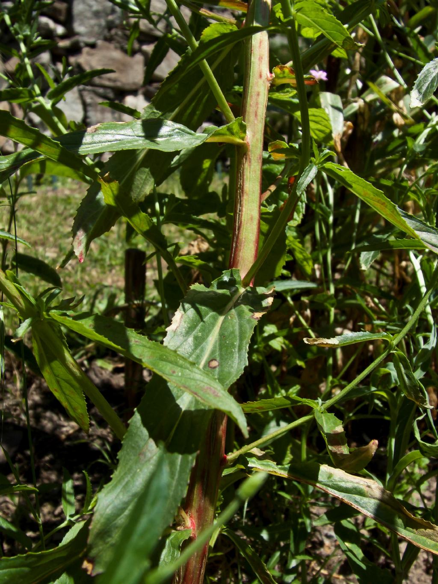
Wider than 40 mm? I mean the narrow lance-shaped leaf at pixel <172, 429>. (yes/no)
no
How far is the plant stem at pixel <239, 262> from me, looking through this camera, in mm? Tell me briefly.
Roughly 364 mm from the viewpoint.
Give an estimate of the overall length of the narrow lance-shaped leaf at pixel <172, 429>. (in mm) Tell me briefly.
It's about 117 mm long.
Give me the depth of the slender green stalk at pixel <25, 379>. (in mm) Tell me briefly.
Estimated at 407 mm.
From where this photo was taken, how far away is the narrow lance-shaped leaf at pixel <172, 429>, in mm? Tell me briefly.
Roughly 306 mm from the viewpoint.
